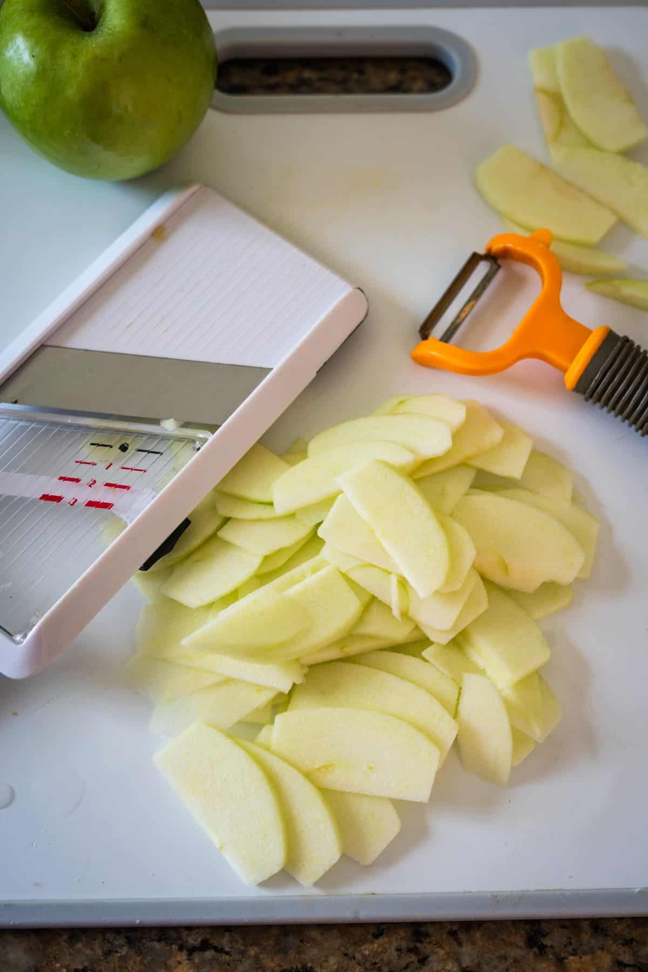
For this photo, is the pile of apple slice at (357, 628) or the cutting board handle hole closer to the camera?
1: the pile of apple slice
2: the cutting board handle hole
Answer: 1
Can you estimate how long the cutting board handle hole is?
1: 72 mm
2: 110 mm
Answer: 2
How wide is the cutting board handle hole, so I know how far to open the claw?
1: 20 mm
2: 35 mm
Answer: 2
